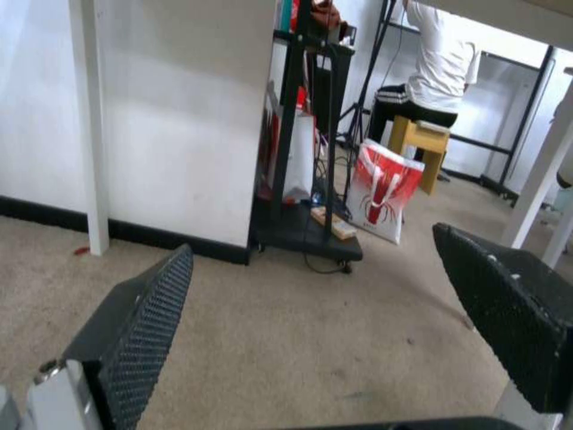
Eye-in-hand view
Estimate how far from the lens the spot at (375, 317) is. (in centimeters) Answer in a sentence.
The spot at (375, 317) is at a depth of 90.1 cm.
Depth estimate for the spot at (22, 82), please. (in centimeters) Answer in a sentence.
The depth of the spot at (22, 82) is 75.7 cm.
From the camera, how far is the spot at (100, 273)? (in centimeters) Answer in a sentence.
The spot at (100, 273) lies at roughly 77.5 cm from the camera.
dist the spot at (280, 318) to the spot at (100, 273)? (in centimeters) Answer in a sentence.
A string stretched from the spot at (280, 318) to the spot at (100, 273) would measure 49.8 cm.
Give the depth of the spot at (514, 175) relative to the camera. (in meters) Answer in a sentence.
Relative to the camera, the spot at (514, 175) sits at a depth of 2.808 m.
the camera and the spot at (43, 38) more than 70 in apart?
no
